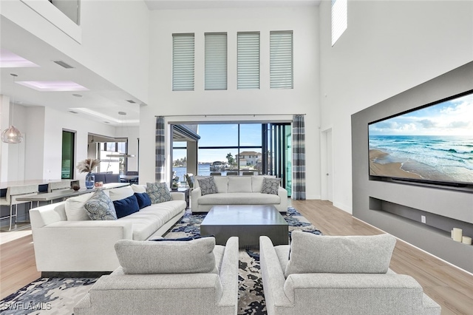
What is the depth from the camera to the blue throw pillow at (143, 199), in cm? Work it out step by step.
Opposite edges: (135, 192), (141, 209)
Real size parallel to the image plane ≈ 28.7 cm
Apparent size = √((141 − 135)² + (209 − 192)²) = 18 px
Focal length ≈ 240 px
Distance from the camera = focal length × real size ÷ apparent size = 240 × 28.7 ÷ 18 = 382.7 cm
